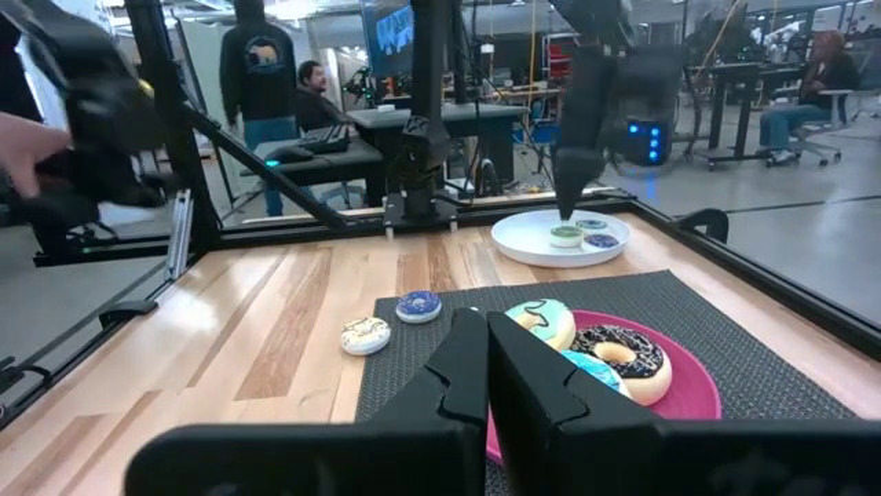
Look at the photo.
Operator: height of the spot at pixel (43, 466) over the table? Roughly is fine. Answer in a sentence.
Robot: Its height is 0 cm.
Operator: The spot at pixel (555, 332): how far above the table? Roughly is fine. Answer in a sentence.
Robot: Its height is 6 cm.
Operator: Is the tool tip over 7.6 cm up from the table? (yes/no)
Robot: yes
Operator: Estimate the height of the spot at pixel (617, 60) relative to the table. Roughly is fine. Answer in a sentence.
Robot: It's 24 cm up.
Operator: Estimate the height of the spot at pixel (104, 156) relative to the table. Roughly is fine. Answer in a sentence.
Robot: It's 21 cm up.
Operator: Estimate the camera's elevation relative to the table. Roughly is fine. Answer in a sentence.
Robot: It's 25 cm up.
